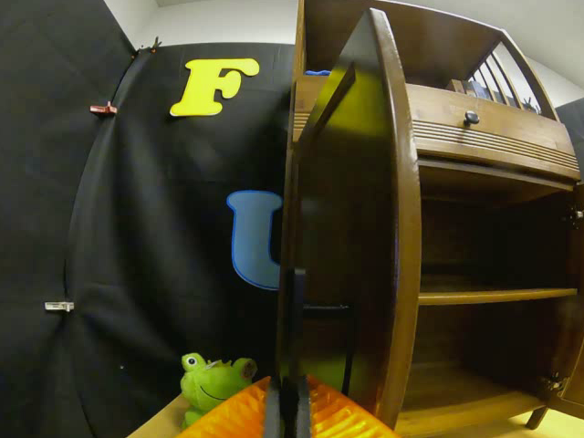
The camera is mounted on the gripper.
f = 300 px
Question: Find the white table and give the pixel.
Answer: I don't see any white table in this image.

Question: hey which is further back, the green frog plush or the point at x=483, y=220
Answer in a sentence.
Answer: The point at x=483, y=220 is more distant.

